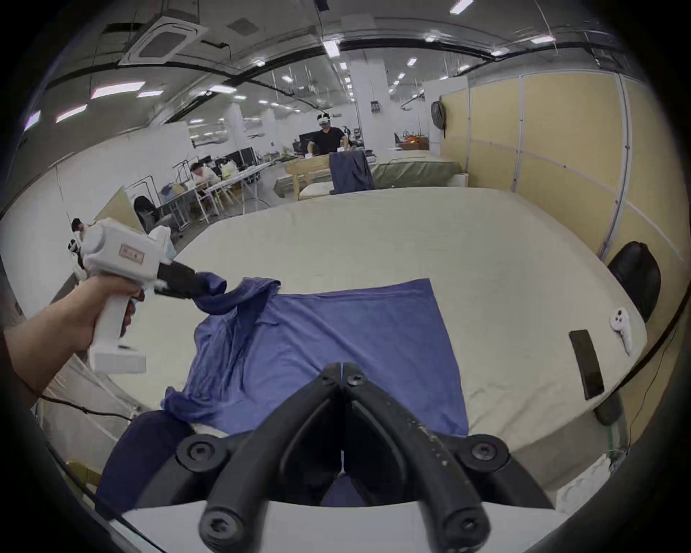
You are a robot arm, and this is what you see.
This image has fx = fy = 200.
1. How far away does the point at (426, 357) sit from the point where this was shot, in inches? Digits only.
12.5
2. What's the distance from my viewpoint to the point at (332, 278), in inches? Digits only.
20.7
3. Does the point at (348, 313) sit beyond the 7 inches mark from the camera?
yes
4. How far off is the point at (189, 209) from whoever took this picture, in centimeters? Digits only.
377.4
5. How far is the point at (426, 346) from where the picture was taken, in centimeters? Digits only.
33.2
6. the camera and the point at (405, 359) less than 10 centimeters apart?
no
